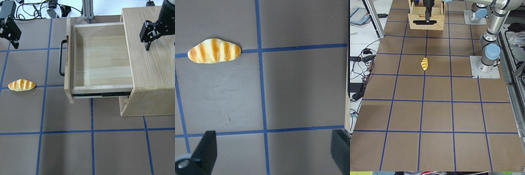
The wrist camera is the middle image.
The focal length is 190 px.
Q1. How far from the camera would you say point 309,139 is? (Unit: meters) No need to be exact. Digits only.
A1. 0.58

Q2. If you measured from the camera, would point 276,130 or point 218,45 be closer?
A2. point 218,45

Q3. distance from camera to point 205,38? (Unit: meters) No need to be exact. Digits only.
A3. 0.50

